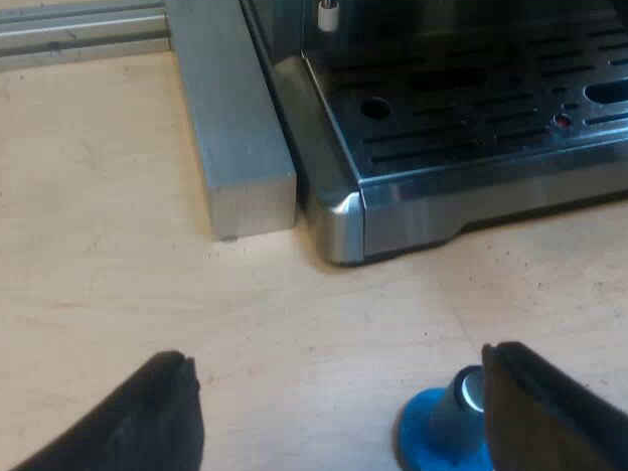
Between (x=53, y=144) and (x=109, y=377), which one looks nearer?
(x=109, y=377)

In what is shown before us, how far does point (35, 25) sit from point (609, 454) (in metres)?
0.479

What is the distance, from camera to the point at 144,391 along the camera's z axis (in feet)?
0.315

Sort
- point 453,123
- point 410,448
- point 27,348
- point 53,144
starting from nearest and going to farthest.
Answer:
1. point 410,448
2. point 27,348
3. point 453,123
4. point 53,144

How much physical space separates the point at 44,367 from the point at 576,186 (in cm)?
32.3

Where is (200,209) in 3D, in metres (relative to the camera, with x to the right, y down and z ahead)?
(-0.073, -0.016, 0.394)

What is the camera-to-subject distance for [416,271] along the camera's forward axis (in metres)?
0.375

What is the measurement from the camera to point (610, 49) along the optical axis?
0.425 meters

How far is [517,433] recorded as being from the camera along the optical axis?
103mm

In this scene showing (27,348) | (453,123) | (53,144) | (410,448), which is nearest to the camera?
(410,448)

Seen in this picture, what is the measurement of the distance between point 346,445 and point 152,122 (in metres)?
0.262

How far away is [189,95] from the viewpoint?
38.2 cm

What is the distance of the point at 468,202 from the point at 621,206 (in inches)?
5.27

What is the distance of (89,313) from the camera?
34.5 cm

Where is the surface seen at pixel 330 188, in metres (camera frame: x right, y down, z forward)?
(0.009, -0.026, 0.341)

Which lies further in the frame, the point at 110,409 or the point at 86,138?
the point at 86,138

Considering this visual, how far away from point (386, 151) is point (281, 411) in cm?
15.7

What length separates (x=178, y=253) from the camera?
373mm

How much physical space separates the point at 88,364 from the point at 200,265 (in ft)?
0.274

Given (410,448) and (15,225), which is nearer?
(410,448)

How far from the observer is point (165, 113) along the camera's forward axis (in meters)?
0.444

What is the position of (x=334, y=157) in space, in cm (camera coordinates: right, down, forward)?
(1.2, -4.5, 35.2)

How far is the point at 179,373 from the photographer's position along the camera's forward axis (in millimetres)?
104
